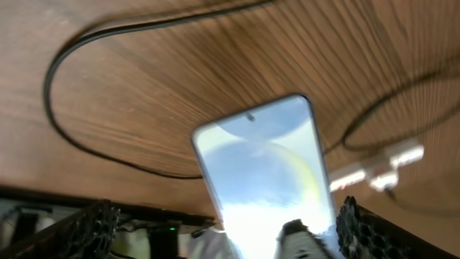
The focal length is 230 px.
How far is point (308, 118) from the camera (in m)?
0.140
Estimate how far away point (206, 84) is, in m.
0.229
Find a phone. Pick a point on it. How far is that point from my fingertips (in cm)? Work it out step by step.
Where the fingertips would meet: pixel (228, 212), depth ≈ 9.5 cm
Phone: pixel (257, 147), depth ≈ 14.2 cm
Ahead = object depth − fingertip depth = 14.2 − 9.5 = 4.7 cm
Right of the fingertips ≈ 1.7 cm
Down from the fingertips ≈ -2.3 cm
Total distance = √(ahead² + right² + down²) = √(4.7² + 1.7² + (-2.3)²) = 5.5 cm
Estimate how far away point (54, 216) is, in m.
0.369
